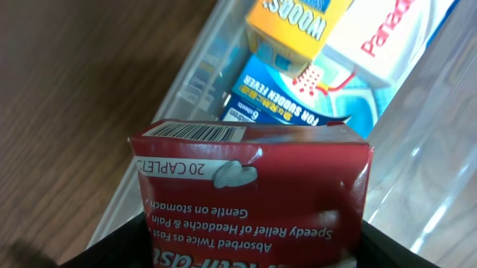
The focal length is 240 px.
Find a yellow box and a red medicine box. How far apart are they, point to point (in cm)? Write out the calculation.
Yellow box: pixel (294, 26), depth ≈ 11.9 cm
Red medicine box: pixel (250, 187), depth ≈ 6.7 cm
Difference in the image plane ≈ 7.2 cm
Depth difference = 11.9 − 6.7 = 5.2 cm
Total distance = √(difference in the image plane² + depth difference²) = √(7.2² + 5.2²) = 8.9 cm
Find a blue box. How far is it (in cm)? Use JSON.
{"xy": [287, 100], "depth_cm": 17.5}
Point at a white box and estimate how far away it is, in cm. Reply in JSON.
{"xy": [387, 37], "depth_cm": 14.3}
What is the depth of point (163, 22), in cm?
20.7
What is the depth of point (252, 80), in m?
0.18
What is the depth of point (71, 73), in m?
0.21
